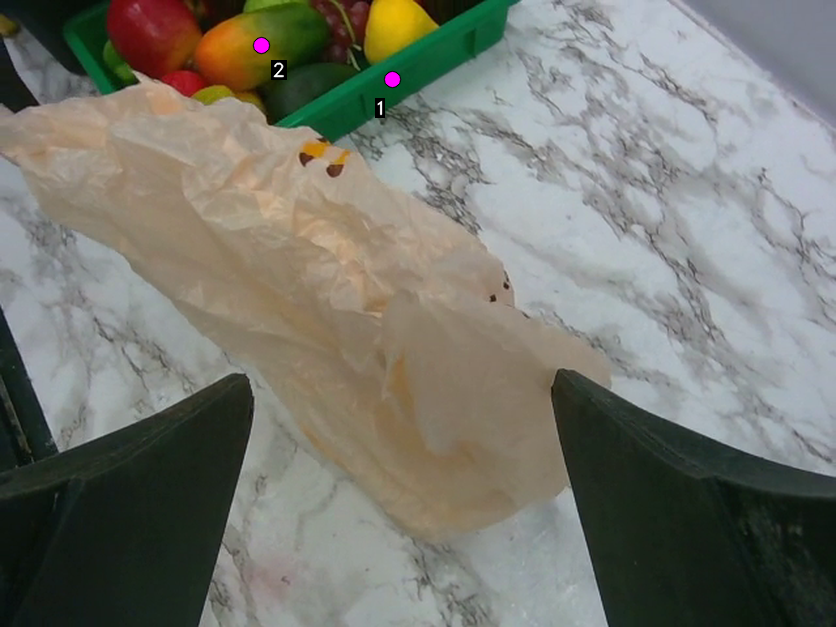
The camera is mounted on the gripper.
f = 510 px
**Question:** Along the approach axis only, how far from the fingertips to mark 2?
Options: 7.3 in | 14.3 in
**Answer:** 14.3 in

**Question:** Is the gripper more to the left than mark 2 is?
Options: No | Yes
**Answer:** No

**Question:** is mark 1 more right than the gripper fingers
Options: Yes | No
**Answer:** No

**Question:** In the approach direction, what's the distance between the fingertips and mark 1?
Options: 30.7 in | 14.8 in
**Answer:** 14.8 in

